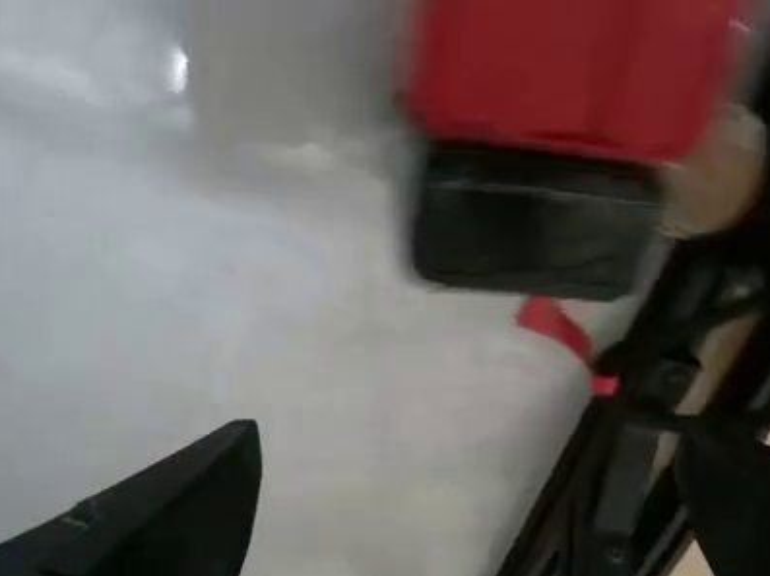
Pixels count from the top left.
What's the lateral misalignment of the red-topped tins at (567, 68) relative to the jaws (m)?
right: 0.018m

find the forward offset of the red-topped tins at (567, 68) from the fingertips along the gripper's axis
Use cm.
approx. 4.1cm

